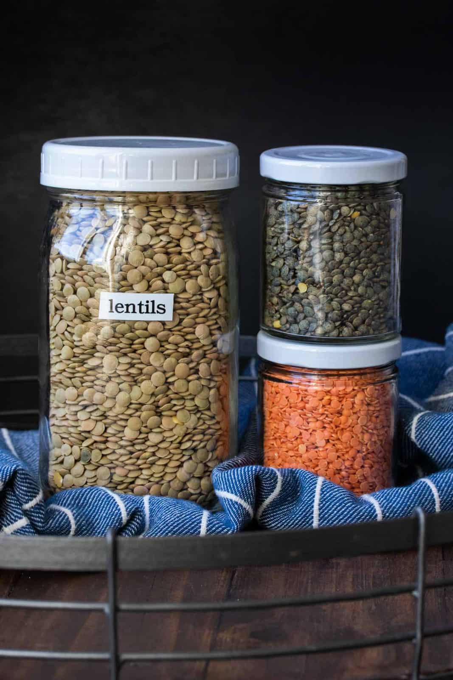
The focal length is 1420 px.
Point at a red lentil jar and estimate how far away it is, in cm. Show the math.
Pixel: (330, 410)
Endpoints: (262, 331), (390, 485)
Apparent span = sqrt((390 - 262)^2 + (485 - 331)^2) = 200 px
True span ≈ 9.7 cm
Distance from the camera = focal length * true span / apparent span = 1420 * 9.7 / 200 = 68.9 cm
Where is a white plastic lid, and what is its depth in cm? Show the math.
Pixel: (140, 164)
Endpoints: (40, 162), (237, 165)
Apparent span = sqrt((237 - 40)^2 + (165 - 162)^2) = 197 px
True span ≈ 9.1 cm
Distance from the camera = focal length * true span / apparent span = 1420 * 9.1 / 197 = 65.6 cm
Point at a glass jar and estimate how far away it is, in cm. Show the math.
Pixel: (138, 314)
Endpoints: (135, 494), (140, 137)
Apparent span = sqrt((140 - 135)^2 + (494 - 137)^2) = 357 px
True span ≈ 16.8 cm
Distance from the camera = focal length * true span / apparent span = 1420 * 16.8 / 357 = 66.8 cm
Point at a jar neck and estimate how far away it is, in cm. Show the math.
Pixel: (139, 197)
Endpoints: (49, 196), (229, 197)
Apparent span = sqrt((229 - 49)^2 + (197 - 196)^2) = 180 px
True span ≈ 8.4 cm
Distance from the camera = focal length * true span / apparent span = 1420 * 8.4 / 180 = 66.3 cm
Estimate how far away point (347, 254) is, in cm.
66.7
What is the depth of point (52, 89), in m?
0.90
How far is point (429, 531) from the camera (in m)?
0.55
